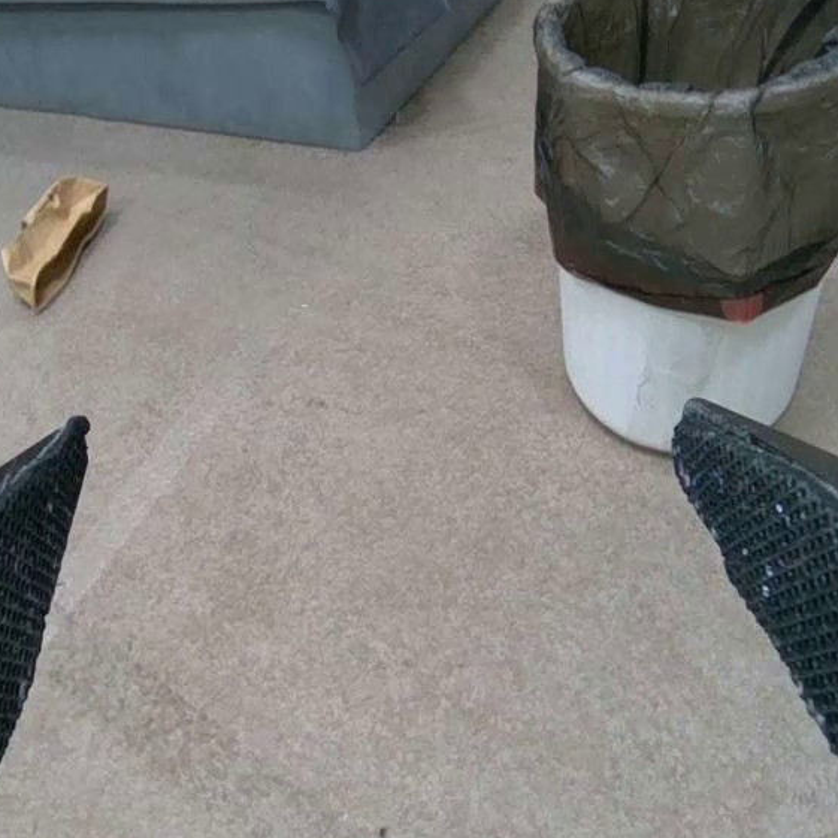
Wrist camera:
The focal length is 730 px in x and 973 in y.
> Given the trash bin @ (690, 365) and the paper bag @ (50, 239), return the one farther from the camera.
paper bag
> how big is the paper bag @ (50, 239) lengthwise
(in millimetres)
189
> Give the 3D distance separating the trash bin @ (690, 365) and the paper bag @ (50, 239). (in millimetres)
854
